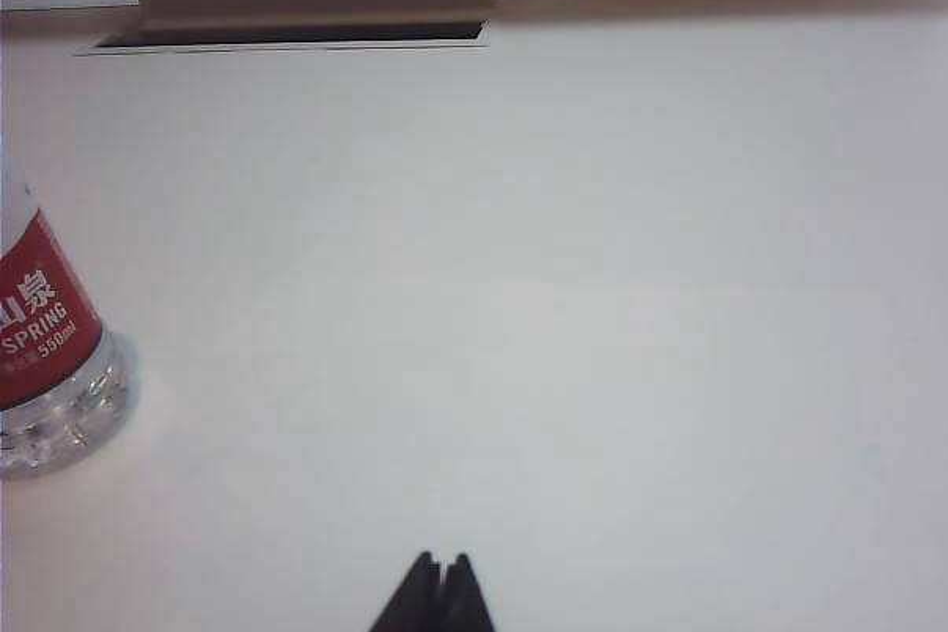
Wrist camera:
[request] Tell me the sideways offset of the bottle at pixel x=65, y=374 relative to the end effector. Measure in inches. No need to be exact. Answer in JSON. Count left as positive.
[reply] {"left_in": 6}
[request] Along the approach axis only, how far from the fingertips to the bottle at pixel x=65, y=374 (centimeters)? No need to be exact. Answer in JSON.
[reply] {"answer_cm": 14}
